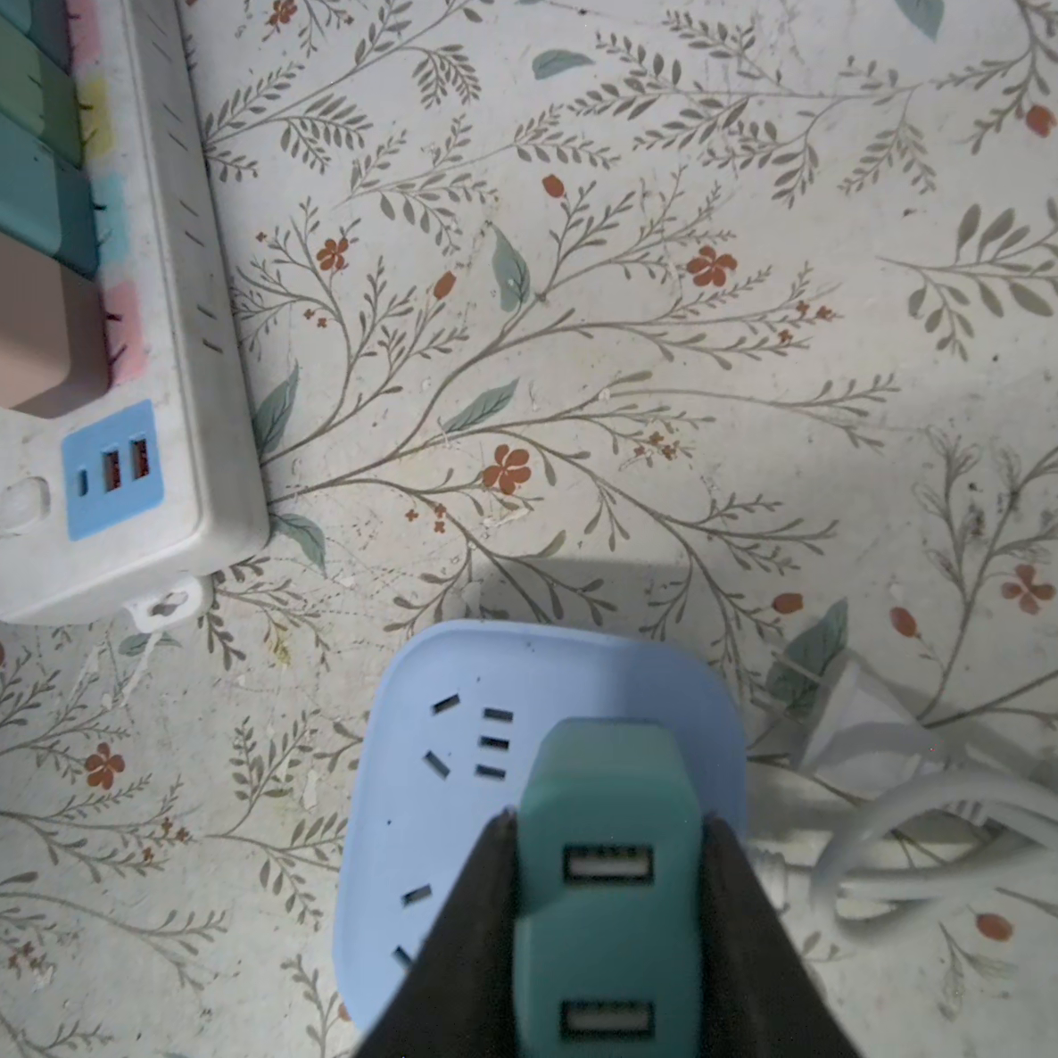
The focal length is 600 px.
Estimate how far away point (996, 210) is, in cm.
18.2
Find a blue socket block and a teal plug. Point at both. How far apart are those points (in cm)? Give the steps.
Blue socket block: pixel (110, 453), depth ≈ 18.9 cm
Teal plug: pixel (609, 810), depth ≈ 8.1 cm
Offset across the image ≈ 16.6 cm
Depth offset = 18.9 - 8.1 = 10.8 cm
Total distance = √(offset across the image² + depth offset²) = √(16.6² + 10.8²) = 19.8 cm
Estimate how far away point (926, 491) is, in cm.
17.1
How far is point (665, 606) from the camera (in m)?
0.18
